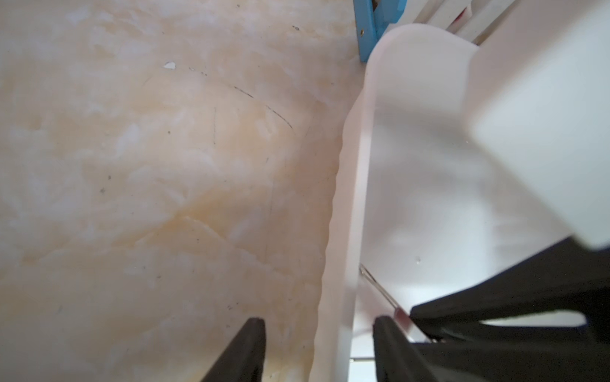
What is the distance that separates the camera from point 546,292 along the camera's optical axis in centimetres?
7.8

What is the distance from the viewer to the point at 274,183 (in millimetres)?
166

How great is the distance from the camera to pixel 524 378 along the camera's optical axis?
0.228 feet

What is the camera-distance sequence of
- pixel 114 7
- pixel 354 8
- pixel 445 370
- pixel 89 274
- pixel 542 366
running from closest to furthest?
pixel 542 366, pixel 445 370, pixel 89 274, pixel 114 7, pixel 354 8

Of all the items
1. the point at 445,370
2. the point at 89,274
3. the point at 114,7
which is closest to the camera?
the point at 445,370

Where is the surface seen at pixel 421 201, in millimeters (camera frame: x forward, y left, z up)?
(190, -91, -8)

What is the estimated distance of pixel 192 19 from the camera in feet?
0.589

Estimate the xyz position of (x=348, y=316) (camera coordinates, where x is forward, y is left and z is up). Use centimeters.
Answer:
(9.3, -1.6, -4.4)

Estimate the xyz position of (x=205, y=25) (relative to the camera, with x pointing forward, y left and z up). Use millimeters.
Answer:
(181, 71, 111)

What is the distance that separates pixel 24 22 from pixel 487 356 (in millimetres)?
274

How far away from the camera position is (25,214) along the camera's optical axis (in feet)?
0.421

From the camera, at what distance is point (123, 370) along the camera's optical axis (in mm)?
123

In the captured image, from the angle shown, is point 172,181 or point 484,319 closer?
point 484,319

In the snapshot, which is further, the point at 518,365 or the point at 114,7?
the point at 114,7

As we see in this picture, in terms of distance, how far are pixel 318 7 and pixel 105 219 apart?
216 mm

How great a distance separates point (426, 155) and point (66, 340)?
0.244 m

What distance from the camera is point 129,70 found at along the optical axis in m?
0.159

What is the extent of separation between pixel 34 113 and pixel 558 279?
24.5 centimetres

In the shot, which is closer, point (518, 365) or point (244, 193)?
point (518, 365)

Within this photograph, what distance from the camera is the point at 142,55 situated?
0.537 ft

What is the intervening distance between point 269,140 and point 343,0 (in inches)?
5.98

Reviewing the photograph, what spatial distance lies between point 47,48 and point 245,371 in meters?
0.198

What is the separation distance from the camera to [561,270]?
7.8 cm
